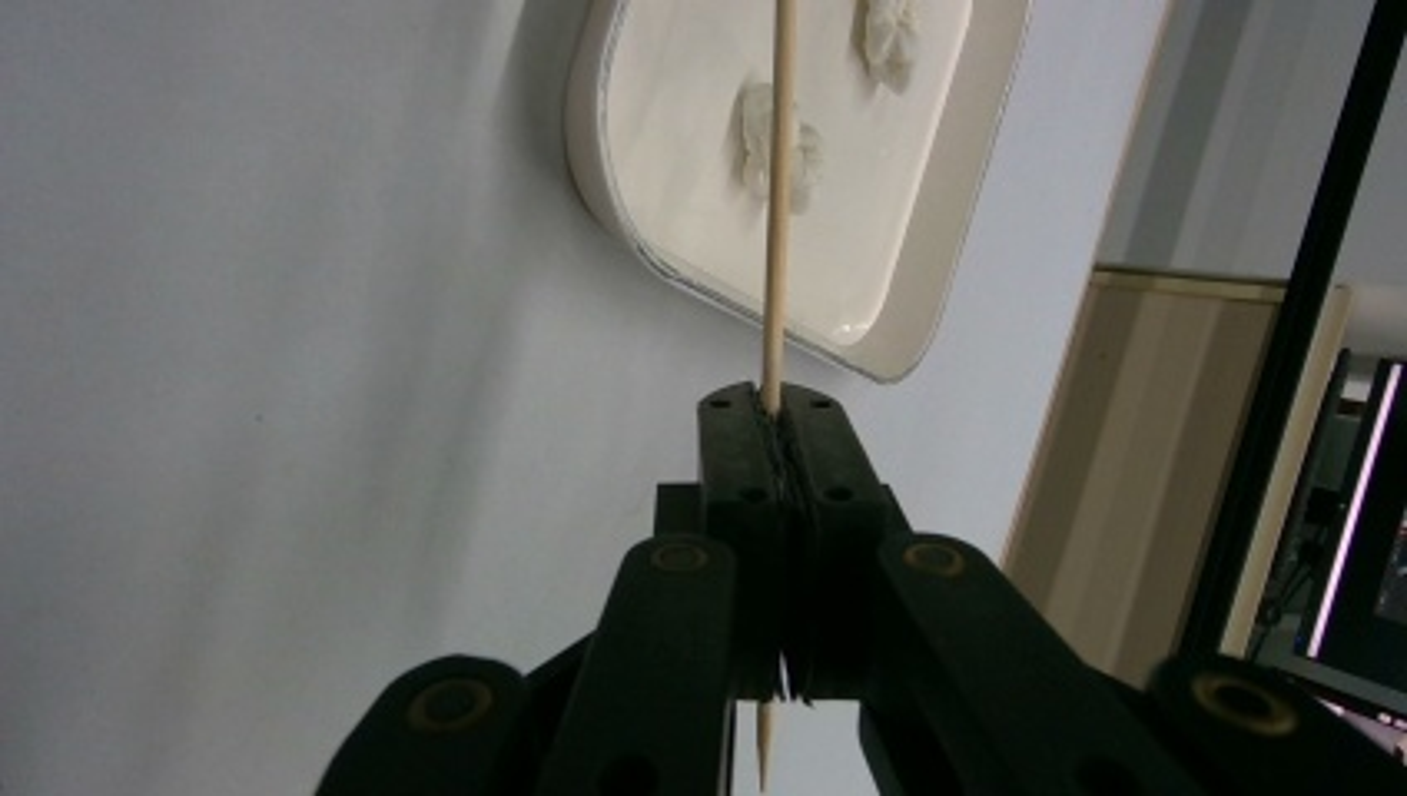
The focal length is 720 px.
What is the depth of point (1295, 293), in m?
0.79
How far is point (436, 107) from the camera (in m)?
0.11
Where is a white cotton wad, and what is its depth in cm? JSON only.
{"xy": [881, 34], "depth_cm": 18.3}
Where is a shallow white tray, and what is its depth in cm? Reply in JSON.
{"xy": [671, 54], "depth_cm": 14.4}
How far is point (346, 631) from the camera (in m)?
0.12
